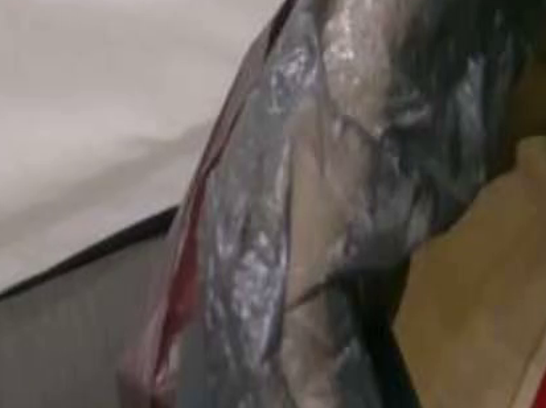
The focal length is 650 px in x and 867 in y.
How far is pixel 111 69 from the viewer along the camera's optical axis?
28.0 centimetres

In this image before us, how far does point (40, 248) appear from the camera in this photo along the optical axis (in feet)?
1.064

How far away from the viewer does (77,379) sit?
0.494 m

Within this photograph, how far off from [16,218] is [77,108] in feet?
0.177

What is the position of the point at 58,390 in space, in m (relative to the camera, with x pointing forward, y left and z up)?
(0.493, 0.172, -0.111)

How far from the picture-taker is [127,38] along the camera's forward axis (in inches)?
10.90

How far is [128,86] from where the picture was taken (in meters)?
0.288

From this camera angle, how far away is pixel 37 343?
18.15 inches

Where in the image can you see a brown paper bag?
[497, 300]

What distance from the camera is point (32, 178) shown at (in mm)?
290

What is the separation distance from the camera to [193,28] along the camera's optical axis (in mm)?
287

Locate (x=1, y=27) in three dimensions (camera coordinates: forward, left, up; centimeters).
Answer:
(25.2, 10.9, 5.3)
